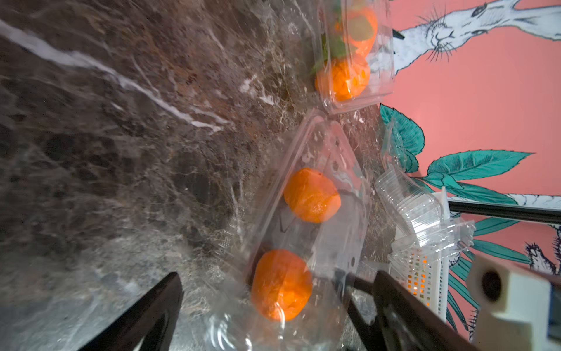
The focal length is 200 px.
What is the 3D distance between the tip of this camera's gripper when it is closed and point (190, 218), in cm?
8.6

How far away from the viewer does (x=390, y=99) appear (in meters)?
0.477

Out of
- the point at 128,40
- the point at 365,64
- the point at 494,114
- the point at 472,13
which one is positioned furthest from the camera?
the point at 494,114

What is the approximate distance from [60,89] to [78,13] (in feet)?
0.134

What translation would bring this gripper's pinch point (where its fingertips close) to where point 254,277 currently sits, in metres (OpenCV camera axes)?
(-0.019, 0.039, 0.081)

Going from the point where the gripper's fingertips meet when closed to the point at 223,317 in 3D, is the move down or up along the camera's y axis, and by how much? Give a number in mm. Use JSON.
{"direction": "down", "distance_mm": 70}

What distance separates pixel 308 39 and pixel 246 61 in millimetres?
119

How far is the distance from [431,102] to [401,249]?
0.350 metres

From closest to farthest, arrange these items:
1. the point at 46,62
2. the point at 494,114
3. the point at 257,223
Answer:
the point at 46,62 < the point at 257,223 < the point at 494,114

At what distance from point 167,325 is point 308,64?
0.272 meters

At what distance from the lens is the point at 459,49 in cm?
34.7

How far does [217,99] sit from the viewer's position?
16.6 centimetres

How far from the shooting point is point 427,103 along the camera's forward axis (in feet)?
1.487

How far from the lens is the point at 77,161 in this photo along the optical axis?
107 mm

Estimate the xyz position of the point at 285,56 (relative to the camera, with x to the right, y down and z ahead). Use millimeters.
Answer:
(12, -122, 225)

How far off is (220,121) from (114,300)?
0.435 feet

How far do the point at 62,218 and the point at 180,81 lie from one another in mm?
103

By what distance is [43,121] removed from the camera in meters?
0.098

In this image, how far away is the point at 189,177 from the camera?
0.490 feet

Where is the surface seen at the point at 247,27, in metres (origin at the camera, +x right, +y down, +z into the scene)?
(-0.026, -0.126, 0.186)

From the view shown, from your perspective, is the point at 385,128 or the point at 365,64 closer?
the point at 365,64

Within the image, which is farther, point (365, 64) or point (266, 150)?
point (365, 64)

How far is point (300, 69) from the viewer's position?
24.6cm

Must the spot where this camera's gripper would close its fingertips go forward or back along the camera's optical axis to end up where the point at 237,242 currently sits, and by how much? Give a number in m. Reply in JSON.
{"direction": "forward", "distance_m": 0.086}

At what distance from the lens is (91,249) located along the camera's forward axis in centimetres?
11.1

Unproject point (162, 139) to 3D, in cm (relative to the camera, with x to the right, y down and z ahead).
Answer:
(-7.8, -2.0, 13.6)

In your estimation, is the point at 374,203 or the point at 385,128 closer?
the point at 374,203
